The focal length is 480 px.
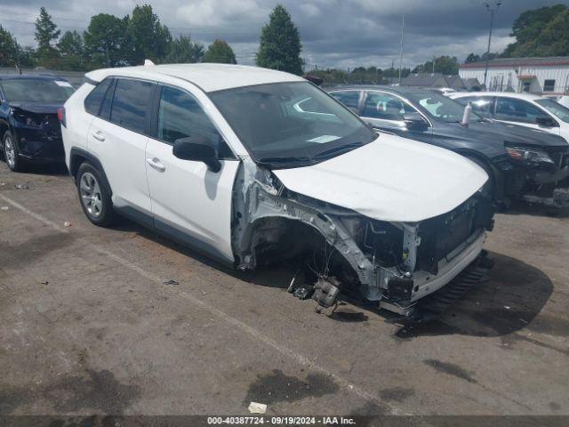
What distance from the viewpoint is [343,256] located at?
353 centimetres

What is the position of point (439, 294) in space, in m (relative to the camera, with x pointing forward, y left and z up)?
(3.91, -1.25, -0.66)

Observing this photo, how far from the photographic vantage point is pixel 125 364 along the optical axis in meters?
3.30

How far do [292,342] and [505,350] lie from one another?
1.54 m

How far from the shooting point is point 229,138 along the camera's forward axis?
4035 millimetres

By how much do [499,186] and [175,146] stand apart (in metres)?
4.84

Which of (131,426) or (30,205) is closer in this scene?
(131,426)

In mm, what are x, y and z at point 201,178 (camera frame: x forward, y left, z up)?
(4145, 712, 301)

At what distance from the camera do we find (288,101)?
4715mm

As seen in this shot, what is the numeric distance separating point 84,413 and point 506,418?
2.46 meters

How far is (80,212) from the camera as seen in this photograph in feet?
21.9

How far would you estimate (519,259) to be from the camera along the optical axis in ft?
17.2

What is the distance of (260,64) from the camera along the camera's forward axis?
186 ft

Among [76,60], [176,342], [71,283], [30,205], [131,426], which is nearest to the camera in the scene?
[131,426]

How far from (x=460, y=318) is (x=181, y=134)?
9.47 feet

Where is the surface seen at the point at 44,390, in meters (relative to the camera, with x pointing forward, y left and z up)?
(3.03, 1.50, -1.11)

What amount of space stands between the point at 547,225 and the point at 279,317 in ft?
14.7

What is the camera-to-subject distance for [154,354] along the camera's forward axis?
3.41 m

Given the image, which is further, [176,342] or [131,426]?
[176,342]

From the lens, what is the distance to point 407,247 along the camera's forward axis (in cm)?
329

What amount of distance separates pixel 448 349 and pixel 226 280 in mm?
2068

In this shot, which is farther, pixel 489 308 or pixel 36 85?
pixel 36 85

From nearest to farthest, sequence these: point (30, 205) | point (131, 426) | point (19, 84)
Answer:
point (131, 426)
point (30, 205)
point (19, 84)
